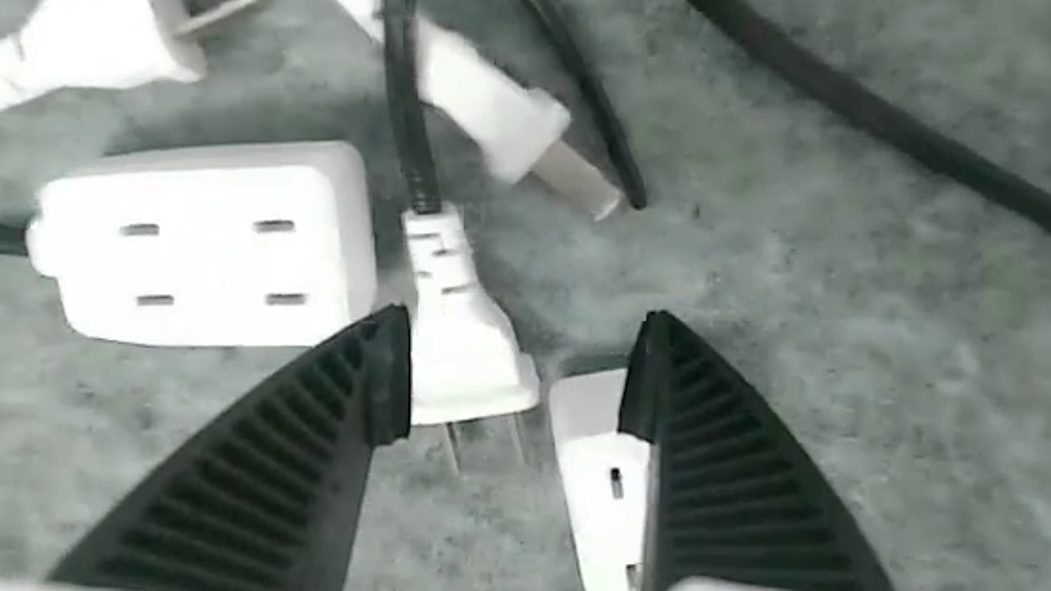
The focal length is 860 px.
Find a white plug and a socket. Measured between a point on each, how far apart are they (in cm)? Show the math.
White plug: at (464, 335), depth ≈ 15.7 cm
Socket: at (208, 242), depth ≈ 14.2 cm
Offset in the image plane ≈ 4.6 cm
Depth offset = 15.7 - 14.2 = 1.5 cm
Total distance = sqrt(offset in the image plane^2 + depth offset^2) = sqrt(4.6^2 + 1.5^2) = 4.8 cm
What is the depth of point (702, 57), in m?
0.150
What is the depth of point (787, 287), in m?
0.161
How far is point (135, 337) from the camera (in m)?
0.149
